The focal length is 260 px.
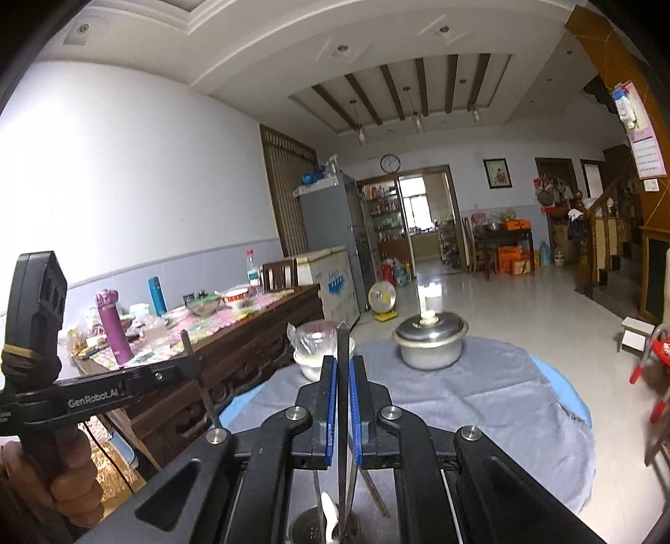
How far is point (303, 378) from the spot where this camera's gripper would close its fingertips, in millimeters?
655

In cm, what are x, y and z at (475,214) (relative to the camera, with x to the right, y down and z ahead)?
(242.7, -145.7, 397.5)

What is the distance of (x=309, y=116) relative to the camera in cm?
274.7

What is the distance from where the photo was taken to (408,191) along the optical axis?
4.542 m

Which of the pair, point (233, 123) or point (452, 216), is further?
point (452, 216)

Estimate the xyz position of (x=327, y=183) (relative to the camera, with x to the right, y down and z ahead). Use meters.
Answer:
(-0.149, -1.377, 2.965)

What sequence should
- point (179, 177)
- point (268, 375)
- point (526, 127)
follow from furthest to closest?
point (526, 127) → point (179, 177) → point (268, 375)

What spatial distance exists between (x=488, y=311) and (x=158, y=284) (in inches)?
111.06

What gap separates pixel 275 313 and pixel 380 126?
12.990 feet

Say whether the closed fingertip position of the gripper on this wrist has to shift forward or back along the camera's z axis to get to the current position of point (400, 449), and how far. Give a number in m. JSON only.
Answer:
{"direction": "back", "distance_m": 0.066}

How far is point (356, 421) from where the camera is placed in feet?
0.259

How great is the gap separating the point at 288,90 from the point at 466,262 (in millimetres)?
3945

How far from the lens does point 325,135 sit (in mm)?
3535

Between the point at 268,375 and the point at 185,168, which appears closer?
the point at 268,375

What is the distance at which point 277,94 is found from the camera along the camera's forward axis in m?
2.043

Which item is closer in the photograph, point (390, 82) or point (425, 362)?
point (425, 362)

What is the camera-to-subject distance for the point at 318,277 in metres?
2.070

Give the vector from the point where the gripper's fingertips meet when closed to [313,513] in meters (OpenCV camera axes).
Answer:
(-0.032, 0.218, 0.090)

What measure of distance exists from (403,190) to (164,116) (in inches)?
166.89

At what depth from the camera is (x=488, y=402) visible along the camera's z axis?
45.1 centimetres

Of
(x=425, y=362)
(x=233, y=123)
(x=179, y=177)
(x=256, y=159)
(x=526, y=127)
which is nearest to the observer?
(x=425, y=362)

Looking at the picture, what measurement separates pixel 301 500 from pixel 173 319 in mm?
926

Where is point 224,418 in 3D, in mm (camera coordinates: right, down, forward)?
(-300, 321, 572)

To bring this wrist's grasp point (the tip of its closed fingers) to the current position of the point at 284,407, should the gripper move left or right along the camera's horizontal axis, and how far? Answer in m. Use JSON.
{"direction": "left", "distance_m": 0.142}

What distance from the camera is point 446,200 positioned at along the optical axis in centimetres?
430.7

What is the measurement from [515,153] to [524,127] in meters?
0.656

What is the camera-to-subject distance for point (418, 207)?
460.8 cm
